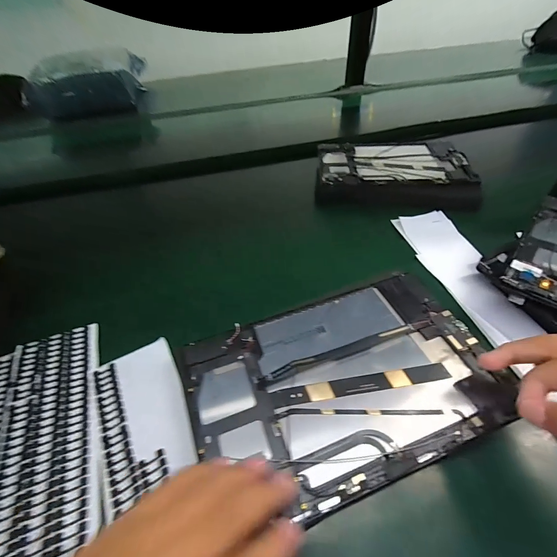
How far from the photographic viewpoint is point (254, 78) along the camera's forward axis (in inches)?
32.48

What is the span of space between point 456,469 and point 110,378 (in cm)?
29.4

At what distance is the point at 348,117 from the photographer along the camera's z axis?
90.7 centimetres

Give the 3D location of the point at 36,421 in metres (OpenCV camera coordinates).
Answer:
(-0.198, 0.116, 0.240)

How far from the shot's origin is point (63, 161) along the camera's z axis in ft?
2.704

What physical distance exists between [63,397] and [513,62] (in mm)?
1602

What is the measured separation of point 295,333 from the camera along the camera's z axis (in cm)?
26.9

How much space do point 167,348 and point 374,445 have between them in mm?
200

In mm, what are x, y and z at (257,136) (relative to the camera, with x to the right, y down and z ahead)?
(-64, -433, 897)

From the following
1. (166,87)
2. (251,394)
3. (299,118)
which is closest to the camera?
(251,394)

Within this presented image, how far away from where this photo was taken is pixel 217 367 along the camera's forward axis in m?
0.248

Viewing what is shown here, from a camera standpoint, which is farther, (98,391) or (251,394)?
(98,391)

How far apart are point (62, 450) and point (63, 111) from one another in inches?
34.50

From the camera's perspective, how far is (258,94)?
846 mm

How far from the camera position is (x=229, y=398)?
0.231 m

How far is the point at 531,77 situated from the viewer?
3.650 ft

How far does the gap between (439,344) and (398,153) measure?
1.305ft

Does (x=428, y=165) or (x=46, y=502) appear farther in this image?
(x=428, y=165)

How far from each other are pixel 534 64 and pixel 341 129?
793 mm

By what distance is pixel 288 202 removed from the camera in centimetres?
48.3

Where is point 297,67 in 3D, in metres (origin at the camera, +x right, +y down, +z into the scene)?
(0.055, -0.596, 0.832)

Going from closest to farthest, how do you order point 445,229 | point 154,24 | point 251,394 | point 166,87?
point 251,394, point 445,229, point 166,87, point 154,24

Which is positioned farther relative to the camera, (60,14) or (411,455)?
(60,14)
